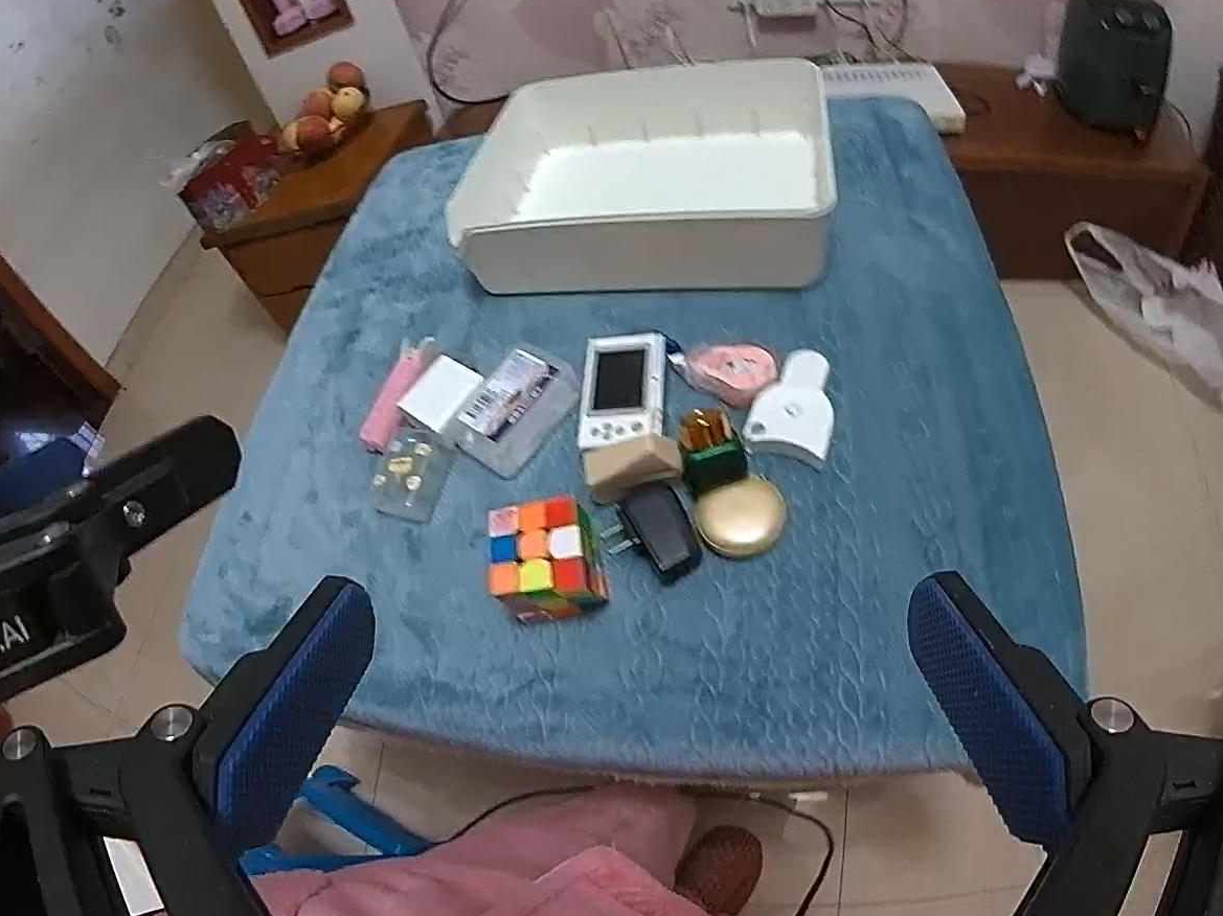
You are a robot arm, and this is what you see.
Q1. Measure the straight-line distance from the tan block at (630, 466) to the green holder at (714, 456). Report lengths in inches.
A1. 2.0

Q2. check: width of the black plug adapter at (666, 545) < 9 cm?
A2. Yes.

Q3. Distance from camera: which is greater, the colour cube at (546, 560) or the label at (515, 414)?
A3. label

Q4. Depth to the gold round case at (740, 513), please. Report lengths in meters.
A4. 0.377

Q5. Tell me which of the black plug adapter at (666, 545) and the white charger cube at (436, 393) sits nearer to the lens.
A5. black plug adapter

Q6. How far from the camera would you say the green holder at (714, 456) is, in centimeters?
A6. 38.3

